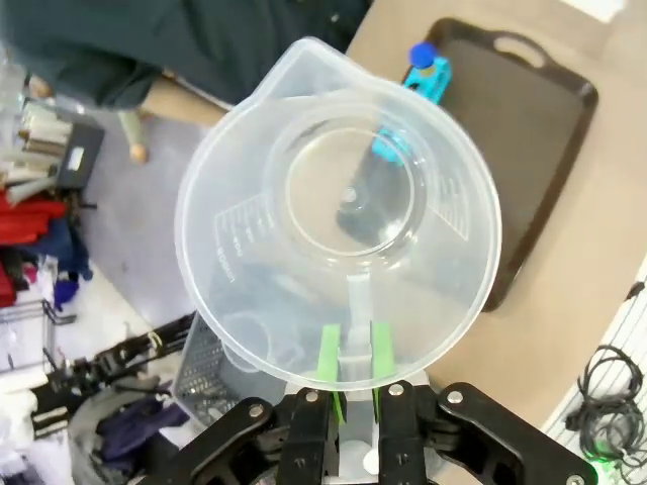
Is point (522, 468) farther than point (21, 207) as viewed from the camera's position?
No

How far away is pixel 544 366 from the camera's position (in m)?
0.48

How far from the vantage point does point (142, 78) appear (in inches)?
19.57

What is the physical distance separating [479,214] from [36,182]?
2.82 meters

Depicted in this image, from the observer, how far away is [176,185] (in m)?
1.99

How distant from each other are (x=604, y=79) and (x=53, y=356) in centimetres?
418.1

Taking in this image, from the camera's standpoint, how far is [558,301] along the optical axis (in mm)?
468

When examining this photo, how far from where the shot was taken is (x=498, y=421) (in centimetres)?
8.5

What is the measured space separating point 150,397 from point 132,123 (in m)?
1.59

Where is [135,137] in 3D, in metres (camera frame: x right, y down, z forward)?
(-1.156, -0.674, 1.964)

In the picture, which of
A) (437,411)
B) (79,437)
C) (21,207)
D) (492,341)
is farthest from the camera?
(21,207)

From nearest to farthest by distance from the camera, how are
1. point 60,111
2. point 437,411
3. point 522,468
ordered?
point 522,468 < point 437,411 < point 60,111

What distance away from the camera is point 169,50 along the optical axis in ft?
1.54

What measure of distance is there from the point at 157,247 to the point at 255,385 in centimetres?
167.4

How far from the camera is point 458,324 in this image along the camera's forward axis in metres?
0.10

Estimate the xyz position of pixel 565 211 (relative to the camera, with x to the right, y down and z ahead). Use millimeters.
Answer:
(354, -54, 460)

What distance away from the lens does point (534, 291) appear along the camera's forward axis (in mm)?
484

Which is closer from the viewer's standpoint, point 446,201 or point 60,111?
point 446,201

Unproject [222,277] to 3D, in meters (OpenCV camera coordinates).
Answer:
(-0.033, 0.009, 0.116)

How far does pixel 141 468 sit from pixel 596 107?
2.50m

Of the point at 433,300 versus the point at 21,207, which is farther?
the point at 21,207

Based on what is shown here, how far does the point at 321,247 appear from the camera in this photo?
0.587ft
